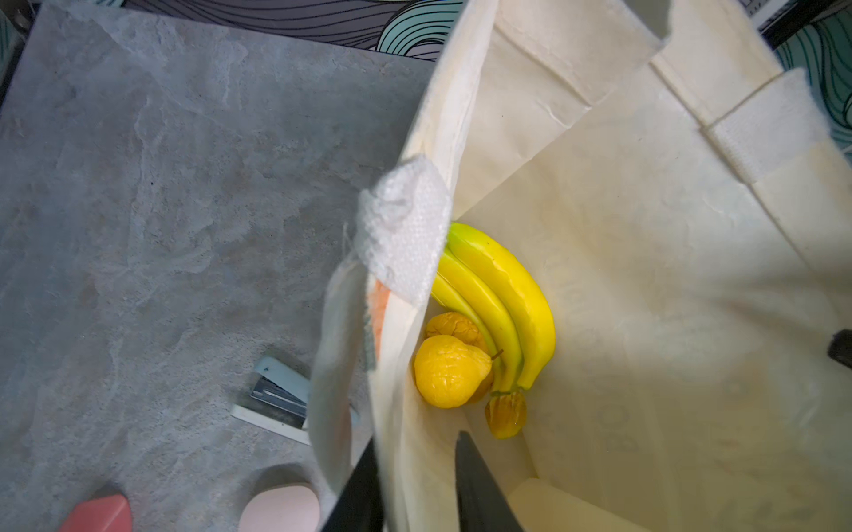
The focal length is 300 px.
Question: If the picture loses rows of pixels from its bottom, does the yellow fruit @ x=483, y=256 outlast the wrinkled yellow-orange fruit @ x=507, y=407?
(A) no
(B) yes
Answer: (B)

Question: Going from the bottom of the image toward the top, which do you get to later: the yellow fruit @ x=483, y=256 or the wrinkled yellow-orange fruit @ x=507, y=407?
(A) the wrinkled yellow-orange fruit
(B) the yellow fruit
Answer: (B)

